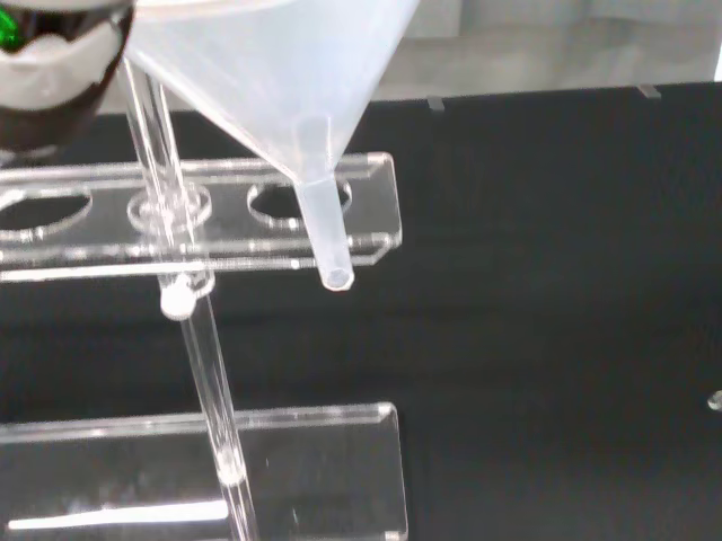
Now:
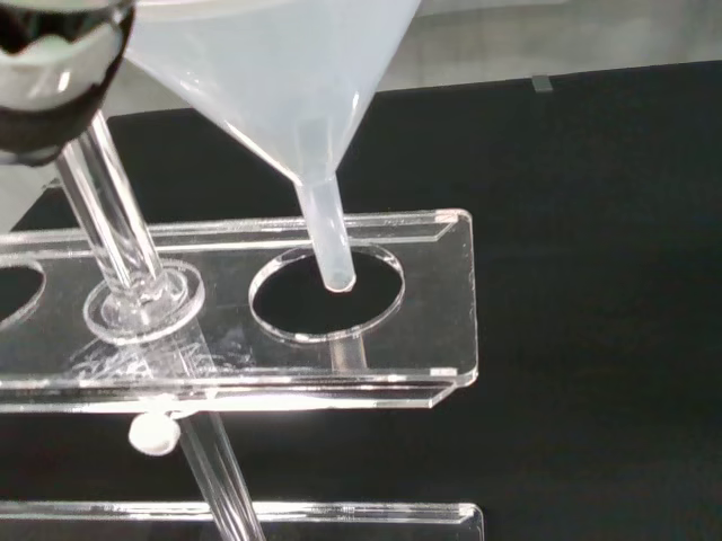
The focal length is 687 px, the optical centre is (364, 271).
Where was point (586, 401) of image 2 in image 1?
[473, 334]
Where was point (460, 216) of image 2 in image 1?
[385, 160]
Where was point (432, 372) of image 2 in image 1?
[373, 236]
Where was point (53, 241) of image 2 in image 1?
[88, 177]
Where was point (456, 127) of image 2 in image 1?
[367, 137]
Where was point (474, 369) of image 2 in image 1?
[399, 233]
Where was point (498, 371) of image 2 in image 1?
[406, 316]
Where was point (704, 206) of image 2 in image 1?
[563, 198]
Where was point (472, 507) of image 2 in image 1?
[388, 405]
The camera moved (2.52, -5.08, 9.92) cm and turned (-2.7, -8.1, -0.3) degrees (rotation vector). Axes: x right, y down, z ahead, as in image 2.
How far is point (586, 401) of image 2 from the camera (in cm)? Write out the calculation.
Same point in image 1: (473, 334)
Lens distortion: small
Corrected for the turn = (473, 334) rotated by (2.7, 8.1, 0.3) degrees = (575, 304)
Disparity in y = 304 - 401 = -97 px
Pixels from centre = 304 - 271 = 33 px
Depth = (focal length * move down - pixels from centre * move ahead) / disparity = (687 * (-5.08) - 33 * 9.92) / (-97) = (-3489.96 - 327.36) / (-97) = -3817.32 / (-97) = 39.4 cm
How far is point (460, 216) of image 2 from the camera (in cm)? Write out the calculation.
Same point in image 1: (385, 160)
Lens distortion: small
Corrected for the turn = (385, 160) rotated by (2.7, 8.1, 0.3) degrees = (485, 125)
Disparity in y = 125 - 216 = -91 px
Pixels from centre = 125 - 271 = -146 px
Depth = (focal length * move down - pixels from centre * move ahead) / disparity = (687 * (-5.08) - (-146) * 9.92) / (-91) = (-3489.96 - (-1448.32)) / (-91) = -2041.64 / (-91) = 22.4 cm
